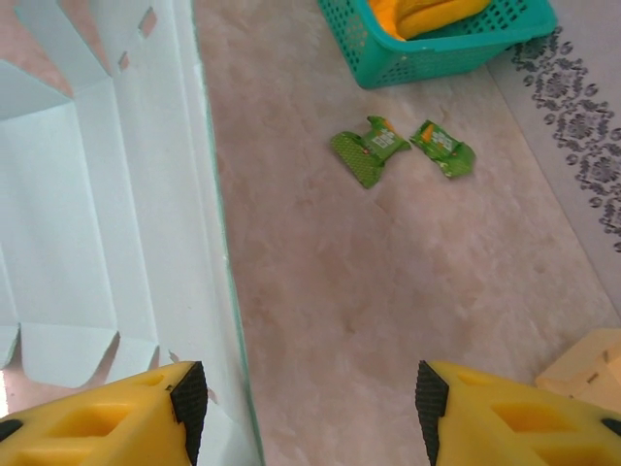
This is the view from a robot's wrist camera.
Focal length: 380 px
Which is nearer in depth, the spot at column 22, row 47 or the spot at column 299, row 31?
The spot at column 22, row 47

In this image, is the spot at column 554, row 382 over 20 centimetres away from the camera? Return a boolean.
True

Estimate the camera's range to the spot at column 104, row 326. I need it in cm.
Roughly 24.5 centimetres

Estimate the camera's range to the spot at column 309, row 427. I need it in cm.
Roughly 33.0 centimetres

So how far away from us is the spot at column 52, row 160 in this picture? I need it in cm.
Roughly 22.6 centimetres

How far is the spot at column 554, row 382 located from the spot at column 366, row 207? I need it in cm.
Roughly 25.6 centimetres

Work out how far the spot at column 366, row 207 is from the camera's viewpoint. I need it in cm.
Roughly 41.7 centimetres

